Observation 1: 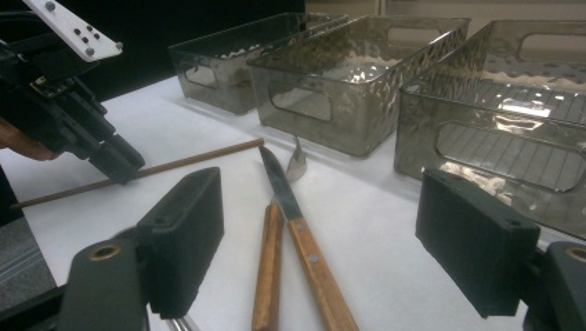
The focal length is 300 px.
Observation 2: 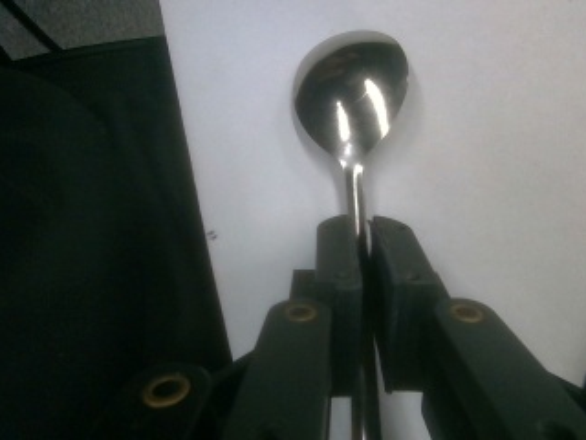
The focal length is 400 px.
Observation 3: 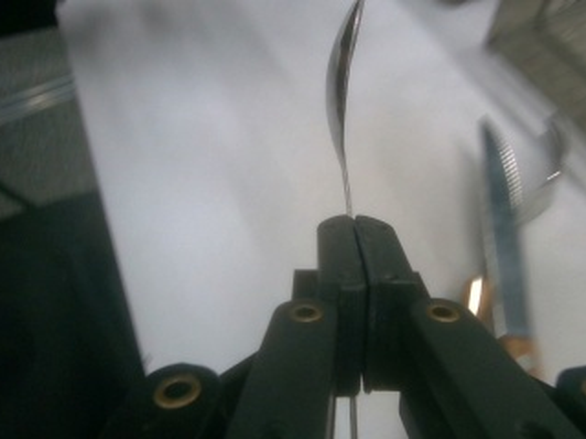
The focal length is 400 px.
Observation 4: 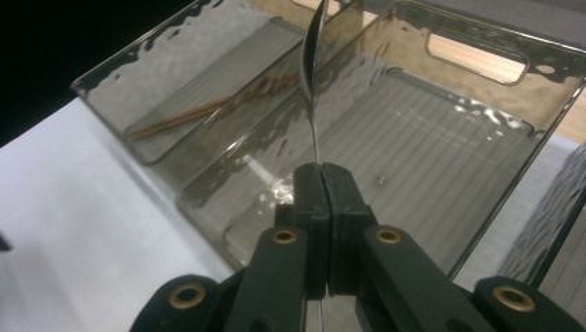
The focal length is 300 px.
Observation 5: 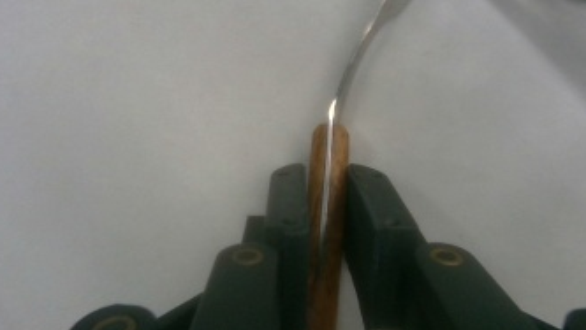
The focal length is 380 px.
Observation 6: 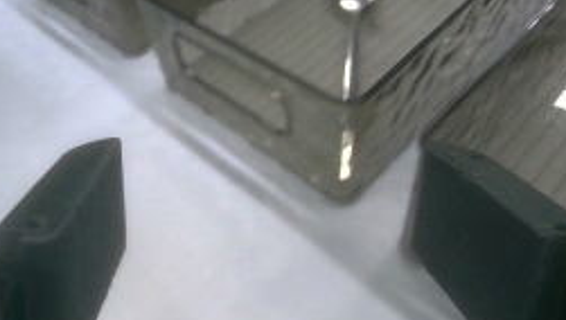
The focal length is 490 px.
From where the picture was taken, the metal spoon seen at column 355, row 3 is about 35.5 centimetres away.
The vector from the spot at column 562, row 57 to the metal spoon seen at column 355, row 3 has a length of 13.3 centimetres.
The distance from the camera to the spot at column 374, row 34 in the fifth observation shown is 12.9 centimetres.
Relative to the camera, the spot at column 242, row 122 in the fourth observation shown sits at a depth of 25.8 centimetres.
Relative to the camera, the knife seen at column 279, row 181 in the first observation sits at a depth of 25.3 centimetres.
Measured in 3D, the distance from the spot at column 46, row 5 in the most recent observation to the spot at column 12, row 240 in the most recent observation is 39.4 centimetres.
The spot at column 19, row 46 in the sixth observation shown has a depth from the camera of 35.8 centimetres.
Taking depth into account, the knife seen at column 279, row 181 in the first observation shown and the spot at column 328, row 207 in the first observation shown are 4.6 centimetres apart.
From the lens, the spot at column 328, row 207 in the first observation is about 24.3 centimetres away.
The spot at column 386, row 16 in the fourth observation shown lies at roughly 27.2 centimetres from the camera.
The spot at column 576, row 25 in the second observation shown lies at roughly 13.2 centimetres from the camera.
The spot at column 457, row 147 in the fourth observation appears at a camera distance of 26.8 centimetres.
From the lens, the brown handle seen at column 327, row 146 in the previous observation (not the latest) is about 8.9 centimetres away.
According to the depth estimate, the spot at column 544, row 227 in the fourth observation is 18.0 centimetres from the camera.
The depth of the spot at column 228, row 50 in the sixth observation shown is 22.5 centimetres.
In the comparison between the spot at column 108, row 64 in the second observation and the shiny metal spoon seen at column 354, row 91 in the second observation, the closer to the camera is the shiny metal spoon seen at column 354, row 91 in the second observation.
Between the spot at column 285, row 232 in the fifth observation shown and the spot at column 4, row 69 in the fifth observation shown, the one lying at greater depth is the spot at column 4, row 69 in the fifth observation shown.
